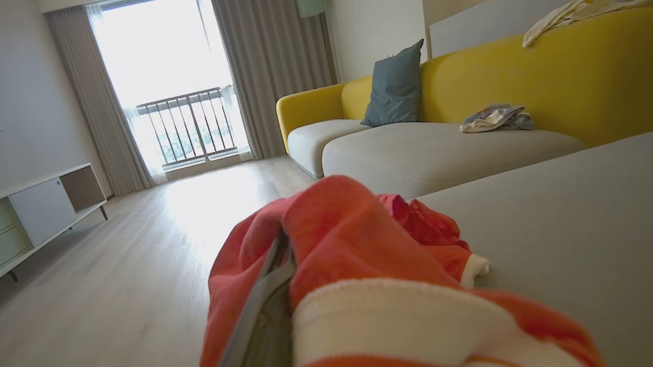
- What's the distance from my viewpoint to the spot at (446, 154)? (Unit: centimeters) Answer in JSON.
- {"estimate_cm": 91.6}
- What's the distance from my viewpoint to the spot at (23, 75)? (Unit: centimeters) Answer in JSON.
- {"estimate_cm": 212.6}
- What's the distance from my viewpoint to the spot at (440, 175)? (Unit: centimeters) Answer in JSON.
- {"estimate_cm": 82.7}
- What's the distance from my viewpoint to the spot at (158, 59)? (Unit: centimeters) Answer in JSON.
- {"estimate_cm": 307.4}
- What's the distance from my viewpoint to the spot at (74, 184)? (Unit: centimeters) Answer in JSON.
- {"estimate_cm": 196.6}
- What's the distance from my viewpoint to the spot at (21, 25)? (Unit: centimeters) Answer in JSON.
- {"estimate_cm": 221.3}
